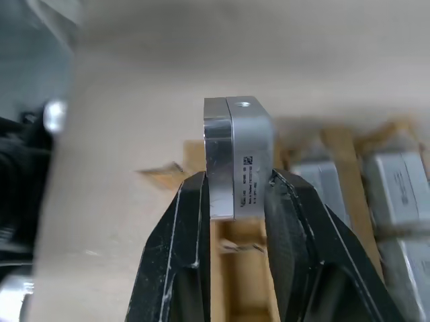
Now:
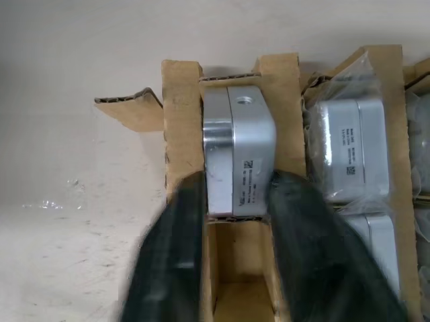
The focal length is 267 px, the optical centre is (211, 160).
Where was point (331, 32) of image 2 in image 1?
[303, 115]
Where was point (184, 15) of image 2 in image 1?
[196, 109]
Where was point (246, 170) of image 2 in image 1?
moved
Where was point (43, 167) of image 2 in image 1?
[89, 225]
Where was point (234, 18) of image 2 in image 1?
hidden
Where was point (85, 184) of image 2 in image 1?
[122, 237]
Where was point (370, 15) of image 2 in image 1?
[330, 102]
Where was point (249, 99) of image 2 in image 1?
moved
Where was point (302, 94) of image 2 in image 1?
[283, 161]
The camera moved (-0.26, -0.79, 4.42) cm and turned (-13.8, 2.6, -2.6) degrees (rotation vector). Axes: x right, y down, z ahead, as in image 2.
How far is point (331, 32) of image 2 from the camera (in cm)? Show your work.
In image 1: (303, 115)
Lens distortion: small
With the camera's turn undone = (303, 115) rotated by (13.8, -2.6, 2.6) degrees = (299, 50)
Parallax in x = 299 − 331 = -32 px
Pixels from centre = 299 − 211 = 88 px
Depth = (focal length × move right − pixels from centre × move ahead) / parallax = (267 × (-0.26) − 88 × 4.42) / (-32) = (-69.42 − 388.96) / (-32) = -458.38 / (-32) = 14.3 cm
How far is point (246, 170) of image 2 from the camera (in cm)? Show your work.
In image 1: it moved, so can't triangulate
Depth by eye ≈ 8.7 cm
